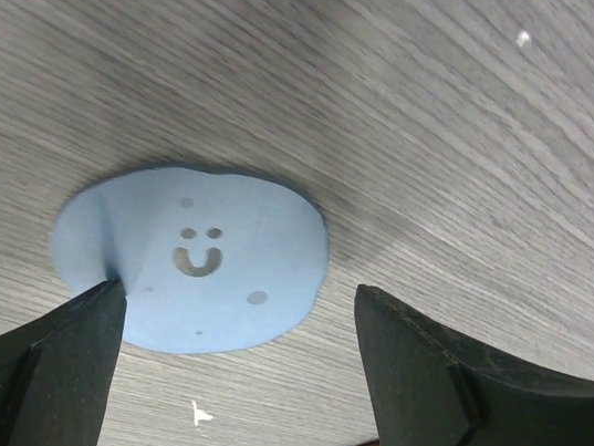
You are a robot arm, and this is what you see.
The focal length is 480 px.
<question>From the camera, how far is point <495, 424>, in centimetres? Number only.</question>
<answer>7</answer>
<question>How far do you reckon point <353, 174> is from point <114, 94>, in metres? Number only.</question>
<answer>0.07</answer>
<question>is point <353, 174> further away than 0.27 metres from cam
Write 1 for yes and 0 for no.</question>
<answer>0</answer>
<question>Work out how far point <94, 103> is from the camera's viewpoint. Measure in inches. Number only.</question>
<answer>4</answer>
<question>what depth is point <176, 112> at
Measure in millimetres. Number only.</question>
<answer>113</answer>
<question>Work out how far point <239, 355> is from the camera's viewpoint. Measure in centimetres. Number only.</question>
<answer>19</answer>
